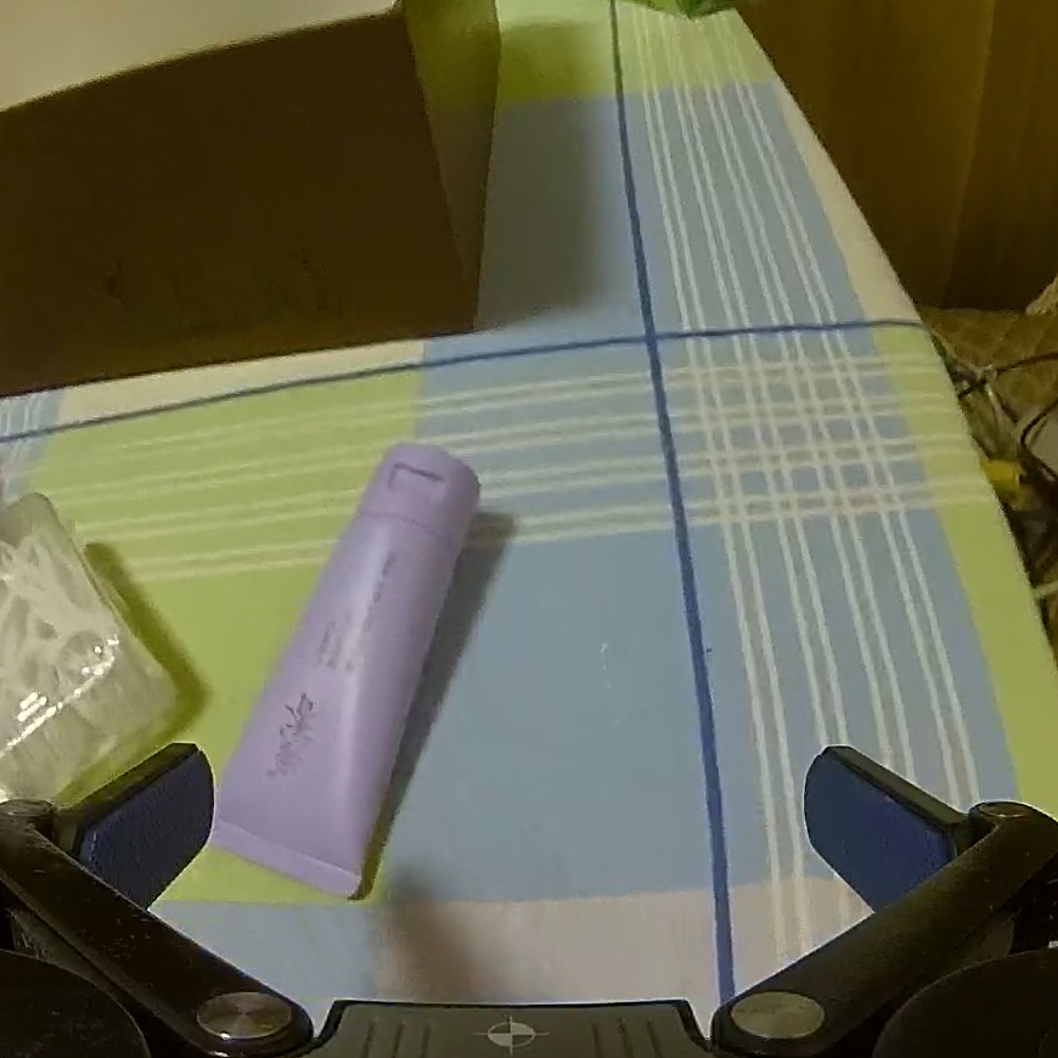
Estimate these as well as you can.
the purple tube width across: 3.3 cm.
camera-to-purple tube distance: 20.3 cm.
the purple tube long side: 11.3 cm.
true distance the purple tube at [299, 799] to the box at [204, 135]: 18.8 cm.
